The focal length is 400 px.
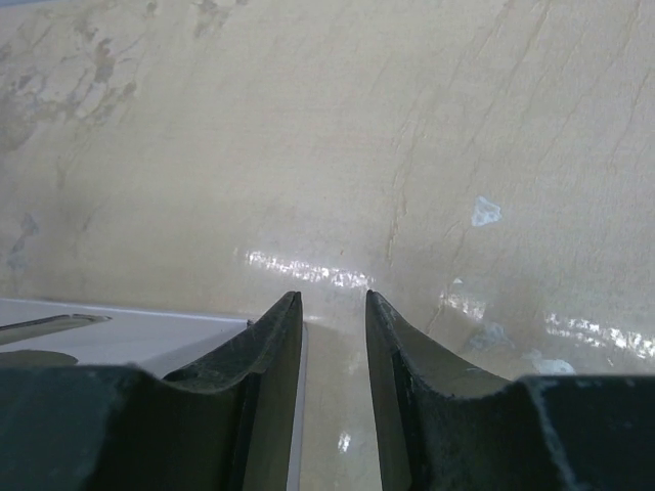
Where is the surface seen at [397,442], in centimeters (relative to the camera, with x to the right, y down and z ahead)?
(1.1, 3.4, 7.2)

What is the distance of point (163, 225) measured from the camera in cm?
32.1

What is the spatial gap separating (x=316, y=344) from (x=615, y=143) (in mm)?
202

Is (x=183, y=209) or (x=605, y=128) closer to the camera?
(x=605, y=128)

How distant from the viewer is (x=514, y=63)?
0.234 m

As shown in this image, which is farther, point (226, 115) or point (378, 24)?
point (226, 115)

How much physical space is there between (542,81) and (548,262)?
10.4 centimetres

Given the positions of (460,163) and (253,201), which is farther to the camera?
(253,201)

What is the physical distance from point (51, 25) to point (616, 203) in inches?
21.43

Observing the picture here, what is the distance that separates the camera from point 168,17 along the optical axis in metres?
0.356

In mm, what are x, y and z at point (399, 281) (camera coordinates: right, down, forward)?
(38, 18, 241)

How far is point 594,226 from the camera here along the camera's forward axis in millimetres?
206

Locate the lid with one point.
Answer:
(102, 325)

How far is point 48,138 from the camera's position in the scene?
1.305 ft

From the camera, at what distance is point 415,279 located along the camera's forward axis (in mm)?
238

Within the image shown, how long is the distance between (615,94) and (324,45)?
7.30 inches

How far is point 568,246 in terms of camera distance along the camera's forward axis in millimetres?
210

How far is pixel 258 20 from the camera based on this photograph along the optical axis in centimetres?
31.5
